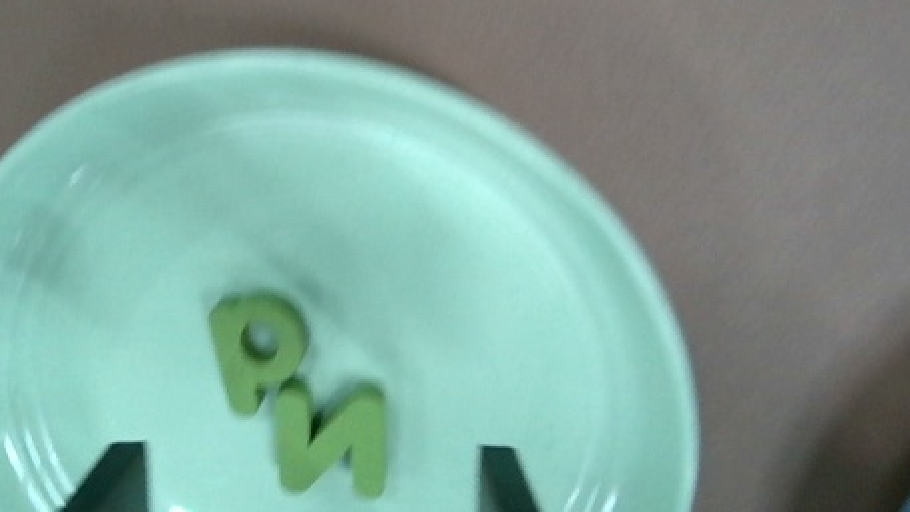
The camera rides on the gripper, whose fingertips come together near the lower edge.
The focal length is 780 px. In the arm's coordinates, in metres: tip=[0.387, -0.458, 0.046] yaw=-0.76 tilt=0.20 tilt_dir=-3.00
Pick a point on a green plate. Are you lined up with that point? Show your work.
Green plate: pixel (459, 278)
Where the gripper would land: (337, 419)
Gap right in the image ~ 0.030 m
Gap up in the image ~ 0.037 m
Image right, in the arm's axes = (cos(yaw), sin(yaw)) = (cos(-0.76), sin(-0.76)) = (0.725, -0.689)
Image up, in the arm's axes = (-sin(yaw), cos(yaw)) = (0.689, 0.725)
Move = gap right * image right + gap up * image up = 0.030 * (0.725, -0.689) + 0.037 * (0.689, 0.725) = (0.047, 0.006) m
Target = tip + move = (0.387, -0.458) + (0.047, 0.006) = (0.434, -0.452) m
Length of the move = sqrt(0.047**2 + 0.006**2) = 0.047 m
Lined up (within 0.02 m)? 0.047 >= 0.02, so no
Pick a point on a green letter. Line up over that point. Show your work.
Green letter: pixel (310, 444)
Where the gripper would land: (337, 419)
Gap right in the image ~ -0.008 m
Gap up in the image ~ -0.008 m
Image right, in the arm's axes = (cos(yaw), sin(yaw)) = (cos(-0.76), sin(-0.76)) = (0.725, -0.689)
Image up, in the arm's axes = (-sin(yaw), cos(yaw)) = (0.689, 0.725)
Move = gap right * image right + gap up * image up = -0.008 * (0.725, -0.689) + (-0.008) * (0.689, 0.725) = (-0.011, 0.000) m
Target = tip + move = (0.387, -0.458) + (-0.011, 0.000) = (0.376, -0.458) m
Length of the move = sqrt((-0.011)**2 + 0.000**2) = 0.011 m
Lined up before moving (within 0.02 m)? 0.011 < 0.02, so yes
